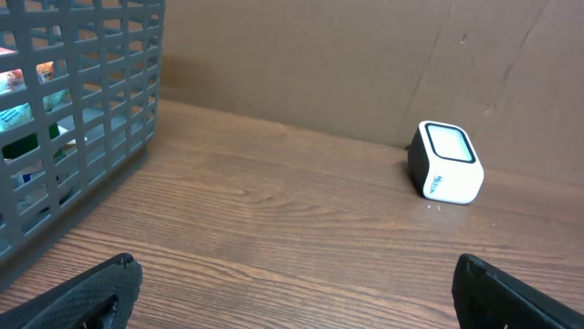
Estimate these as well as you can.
### Relative to the claw's center line in the wrist camera, how far up or down is the basket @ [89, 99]?
up: 0.9 centimetres

### How much more must the gripper move forward for its fingers to be level with the basket?
[A] 19.1 centimetres
[B] 4.3 centimetres
[C] 9.0 centimetres
[A]

### I need to center on the basket. Shift left or right?
[A] left
[B] right
[A]

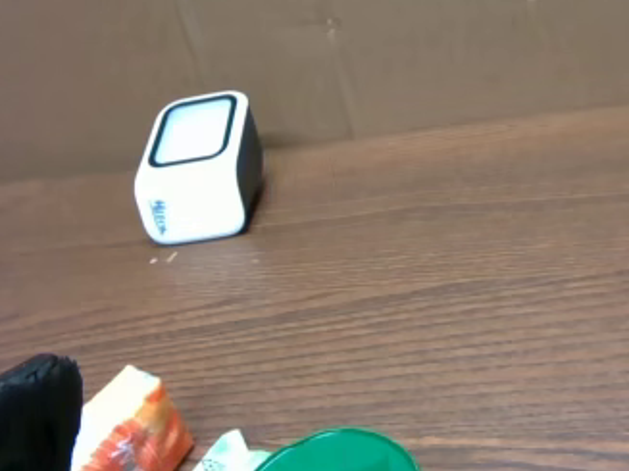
### Relative to the claw's center line in the wrist camera, how far up or down is the orange packet?
[A] down: 16.7 centimetres
[B] up: 16.7 centimetres
[A]

### How much more must the gripper move forward for its fingers to be level with the orange packet?
[A] 8.3 centimetres
[B] 13.7 centimetres
[B]

### I need to center on the orange packet. Shift left or right?
[A] left
[B] right
[A]

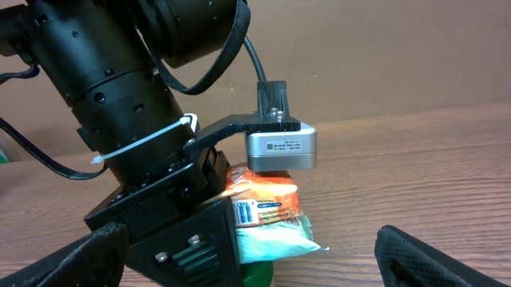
### How much more must the gripper move forward for its fingers to be level with the snack bag @ [263, 194]?
[A] 25.2 centimetres
[B] 5.4 centimetres
[C] 2.5 centimetres
[D] 11.6 centimetres
[B]

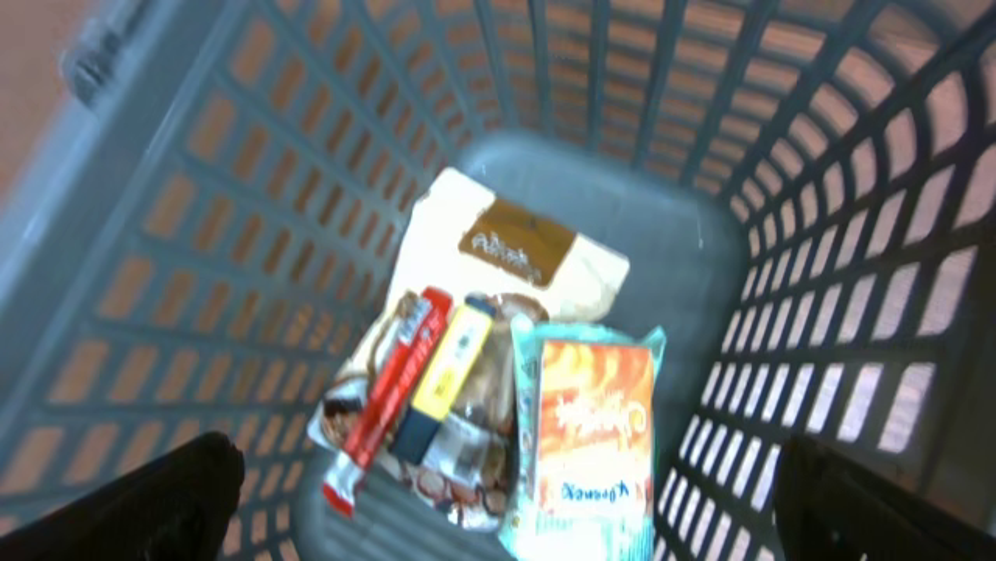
### How much more must the gripper move forward for its fingers to be level with the snack bag @ [579, 516]?
[A] 5.6 centimetres
[B] 3.6 centimetres
[C] 8.7 centimetres
[D] 13.6 centimetres
[C]

